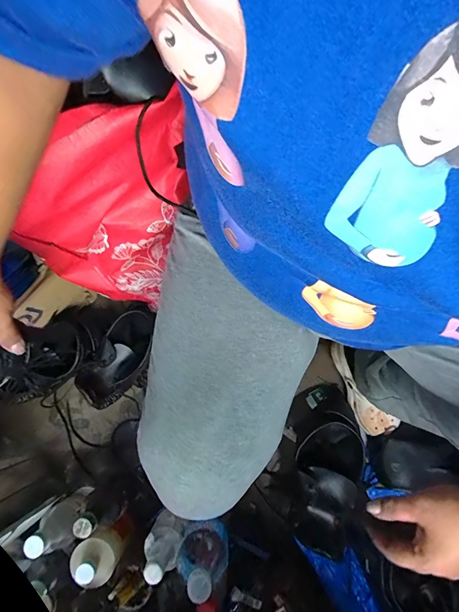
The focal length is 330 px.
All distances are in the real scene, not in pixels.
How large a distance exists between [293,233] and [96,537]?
0.644 meters

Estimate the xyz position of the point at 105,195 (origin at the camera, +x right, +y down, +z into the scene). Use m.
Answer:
(-0.165, -0.147, 0.439)

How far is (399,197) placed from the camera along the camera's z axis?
0.462 feet

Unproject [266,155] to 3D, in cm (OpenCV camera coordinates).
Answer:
(1.5, -6.2, 13.5)

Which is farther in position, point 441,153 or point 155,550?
point 155,550

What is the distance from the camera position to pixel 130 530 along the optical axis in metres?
0.621

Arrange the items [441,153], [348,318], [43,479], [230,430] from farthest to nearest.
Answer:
1. [43,479]
2. [230,430]
3. [348,318]
4. [441,153]

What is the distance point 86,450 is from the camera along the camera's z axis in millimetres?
719

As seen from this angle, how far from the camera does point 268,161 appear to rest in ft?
0.448

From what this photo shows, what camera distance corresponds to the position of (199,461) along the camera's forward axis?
11.75 inches

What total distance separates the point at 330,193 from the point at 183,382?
0.229 metres

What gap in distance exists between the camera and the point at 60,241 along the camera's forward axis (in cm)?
46.2

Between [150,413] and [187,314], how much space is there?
0.109 meters

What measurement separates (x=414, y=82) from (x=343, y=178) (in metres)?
0.037

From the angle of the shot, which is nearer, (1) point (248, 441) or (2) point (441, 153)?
(2) point (441, 153)

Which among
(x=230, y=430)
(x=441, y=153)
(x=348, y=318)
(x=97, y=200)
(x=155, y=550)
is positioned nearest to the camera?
(x=441, y=153)

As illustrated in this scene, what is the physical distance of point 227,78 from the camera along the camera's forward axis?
0.388ft

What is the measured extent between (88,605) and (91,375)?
0.367 m

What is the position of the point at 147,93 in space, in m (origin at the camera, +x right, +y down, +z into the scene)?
(-0.088, -0.227, 0.353)

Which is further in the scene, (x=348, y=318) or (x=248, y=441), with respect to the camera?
(x=248, y=441)

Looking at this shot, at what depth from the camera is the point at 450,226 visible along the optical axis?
0.488ft

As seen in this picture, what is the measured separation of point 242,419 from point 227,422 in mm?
16

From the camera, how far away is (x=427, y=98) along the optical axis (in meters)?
0.116
